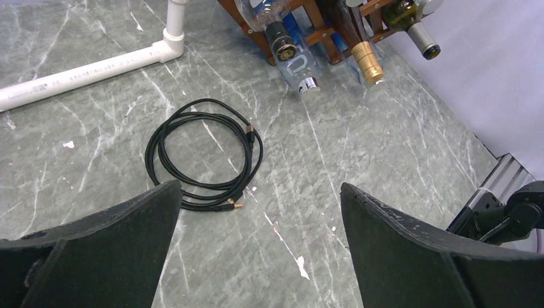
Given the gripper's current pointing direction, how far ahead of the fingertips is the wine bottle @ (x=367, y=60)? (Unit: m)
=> 0.314
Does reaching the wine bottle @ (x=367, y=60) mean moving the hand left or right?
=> right
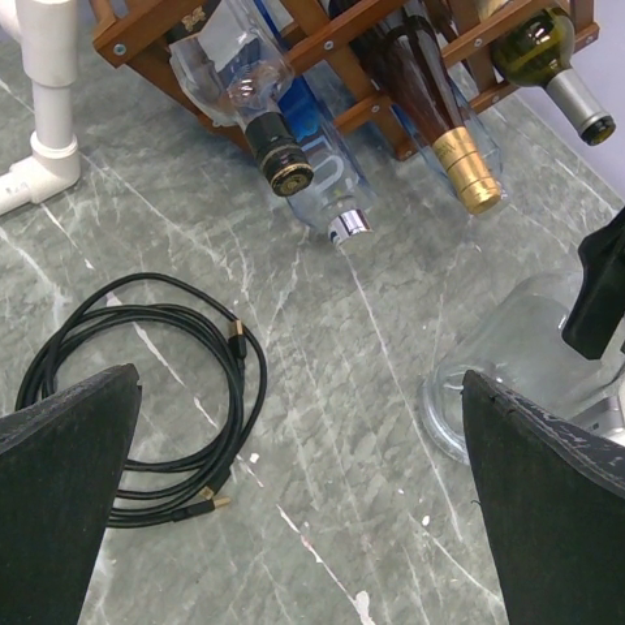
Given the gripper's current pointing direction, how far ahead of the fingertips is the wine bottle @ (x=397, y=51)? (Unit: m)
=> 0.364
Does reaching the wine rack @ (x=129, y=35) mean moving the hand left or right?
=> left
